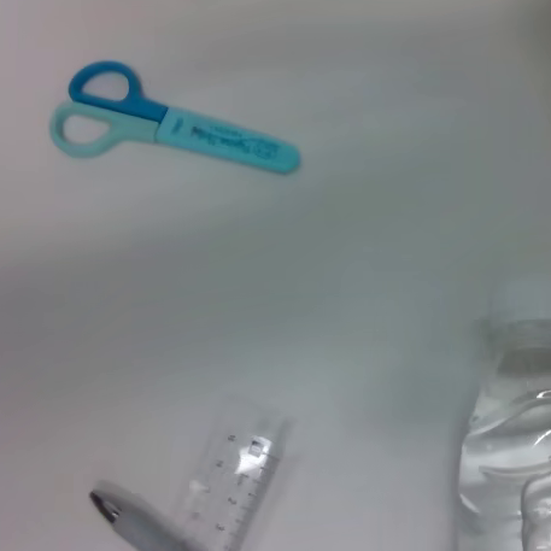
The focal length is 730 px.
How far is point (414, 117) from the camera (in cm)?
34.4
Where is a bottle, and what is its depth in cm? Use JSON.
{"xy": [546, 475], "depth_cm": 26.3}
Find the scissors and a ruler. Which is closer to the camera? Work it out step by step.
Scissors: at (134, 117), depth ≈ 34.6 cm
Ruler: at (220, 503), depth ≈ 27.9 cm
Comparison: 27.9 < 34.6
Closer to the camera: ruler
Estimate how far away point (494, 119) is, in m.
0.34
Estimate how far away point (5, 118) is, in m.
0.36
